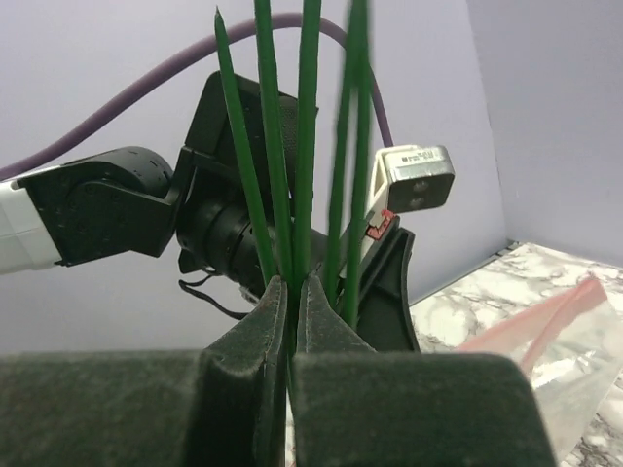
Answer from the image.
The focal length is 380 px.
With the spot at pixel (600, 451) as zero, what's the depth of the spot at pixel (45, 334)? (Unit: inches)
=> 6.6 inches
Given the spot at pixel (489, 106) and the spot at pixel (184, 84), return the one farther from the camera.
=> the spot at pixel (489, 106)
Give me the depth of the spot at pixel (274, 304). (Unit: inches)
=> 4.4 inches
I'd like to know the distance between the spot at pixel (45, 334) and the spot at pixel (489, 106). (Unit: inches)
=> 34.0 inches
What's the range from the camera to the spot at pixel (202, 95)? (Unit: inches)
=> 8.6 inches
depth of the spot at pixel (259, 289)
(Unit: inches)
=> 9.2 inches
